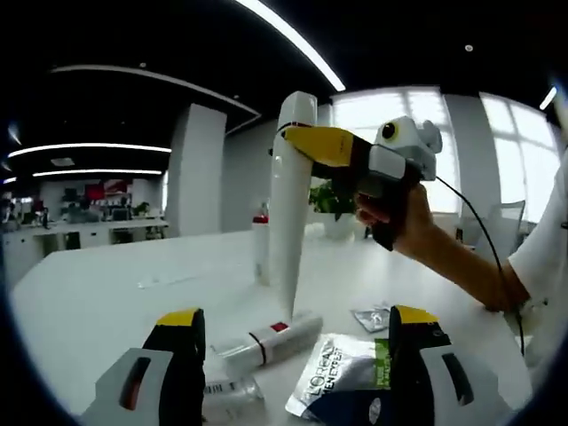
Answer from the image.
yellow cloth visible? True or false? false
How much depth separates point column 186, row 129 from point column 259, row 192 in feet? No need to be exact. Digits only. 3
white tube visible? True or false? true
